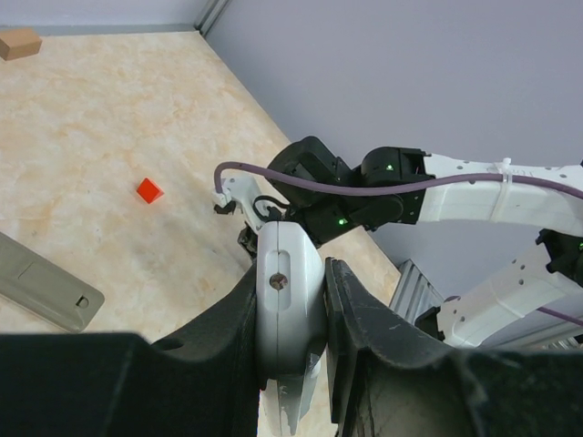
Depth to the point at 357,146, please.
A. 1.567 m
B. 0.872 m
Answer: B
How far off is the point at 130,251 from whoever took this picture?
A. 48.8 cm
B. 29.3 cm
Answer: A
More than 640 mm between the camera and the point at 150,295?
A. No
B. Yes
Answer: A
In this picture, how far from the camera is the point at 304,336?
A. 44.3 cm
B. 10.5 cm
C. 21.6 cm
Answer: B
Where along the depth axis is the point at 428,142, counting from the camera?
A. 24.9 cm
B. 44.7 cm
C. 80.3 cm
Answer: C
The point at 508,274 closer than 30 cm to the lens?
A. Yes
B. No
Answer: B
